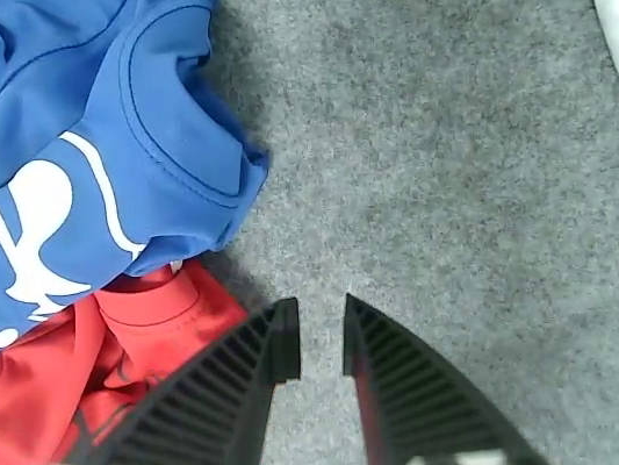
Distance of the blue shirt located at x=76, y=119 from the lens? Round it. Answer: Its depth is about 22 centimeters.
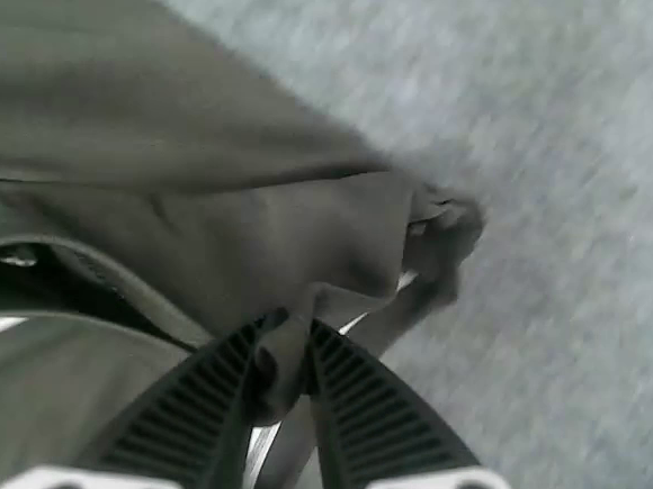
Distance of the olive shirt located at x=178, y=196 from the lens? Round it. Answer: Its depth is about 17 centimeters.
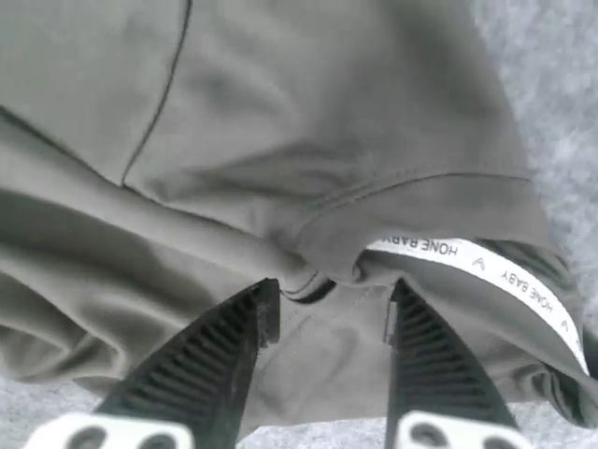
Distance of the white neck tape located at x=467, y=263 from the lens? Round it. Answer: Its depth is about 14 centimeters.
